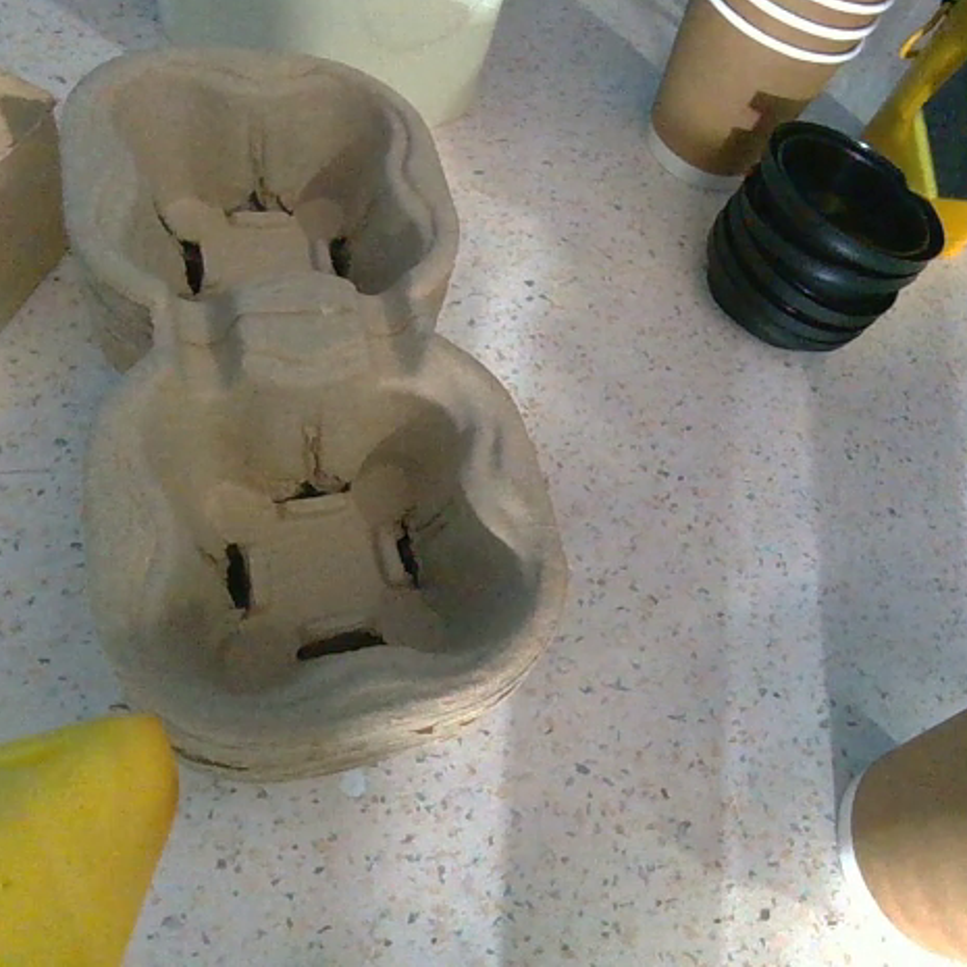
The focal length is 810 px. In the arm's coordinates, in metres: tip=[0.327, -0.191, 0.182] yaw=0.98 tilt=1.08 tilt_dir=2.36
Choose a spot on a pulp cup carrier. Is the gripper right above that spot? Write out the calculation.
Pulp cup carrier: at (300, 491)
Spot straight below the gripper: (379, 892)
Error right in the picture ≈ -0.042 m
Error up in the picture ≈ 0.100 m
Picture right, in the arm's axes = (cos(yaw), sin(yaw)) = (cos(0.98), sin(0.98)) = (0.557, 0.830)
Picture up, in the arm's axes = (-sin(yaw), cos(yaw)) = (-0.830, 0.557)
Move = error right × picture right + error up × picture up = -0.042 × (0.557, 0.830) + 0.100 × (-0.830, 0.557) = (-0.106, 0.021) m
New position = tip + move = (0.327, -0.191) + (-0.106, 0.021) = (0.221, -0.170) m
Length of the move = √((-0.106)² + 0.021²) = 0.108 m
Lined up (within 0.02 m)? 0.108 ≥ 0.02, so no
